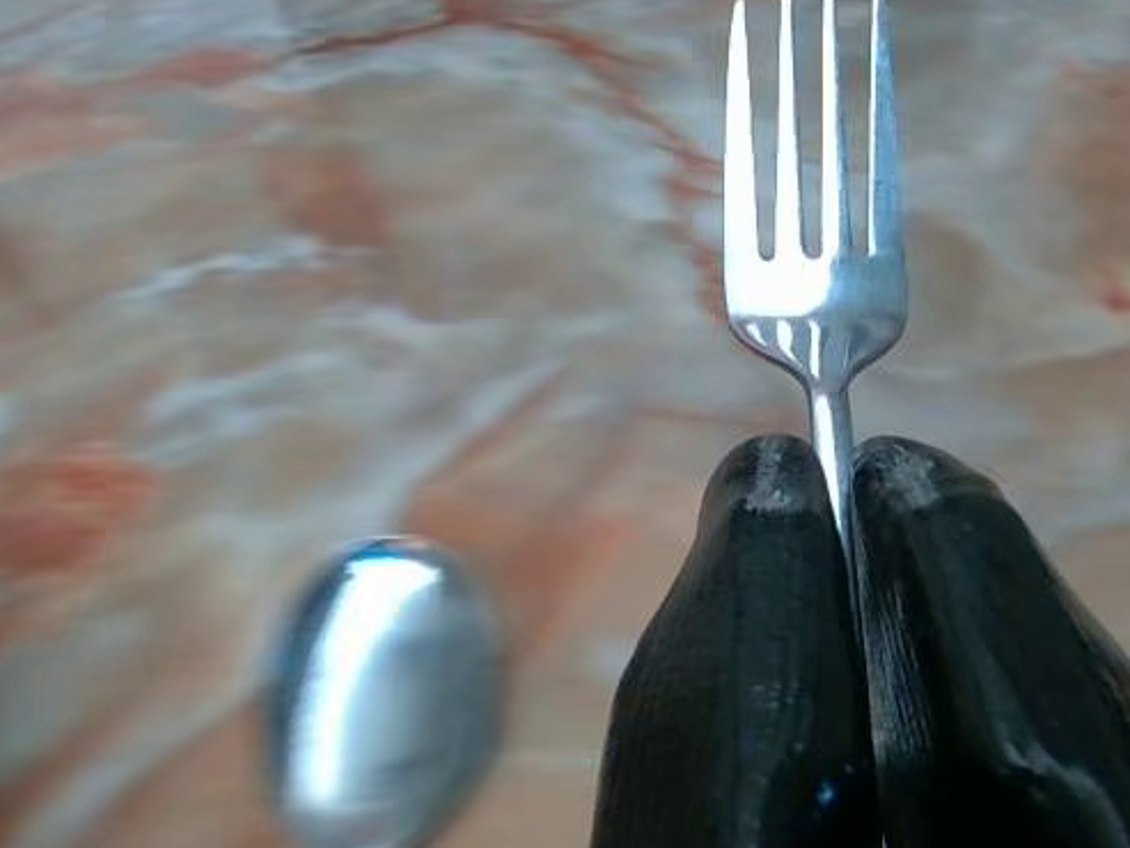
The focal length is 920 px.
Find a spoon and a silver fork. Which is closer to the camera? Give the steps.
Spoon: pixel (379, 691), depth ≈ 14.5 cm
Silver fork: pixel (821, 312), depth ≈ 11.9 cm
Compare the depths: 11.9 < 14.5
Answer: silver fork
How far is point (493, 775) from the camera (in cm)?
15.3
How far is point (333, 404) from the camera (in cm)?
23.4
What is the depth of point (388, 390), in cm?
23.6
